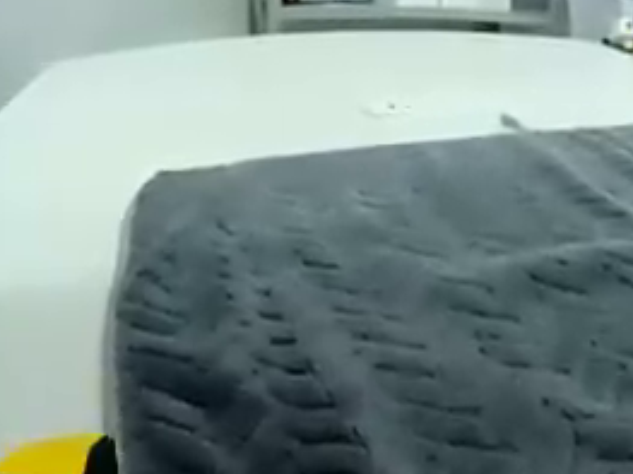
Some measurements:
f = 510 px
**14 cm — is the towel at (465, 342) closer than that to the camera?
A: No B: Yes**
A

**The spot at (362, 222) or the spot at (220, 405): which one is farther away from the camera?
A: the spot at (220, 405) B: the spot at (362, 222)**
B

**Is the spot at (290, 186) nearer than 72 cm to the camera or not?
A: Yes B: No**
A

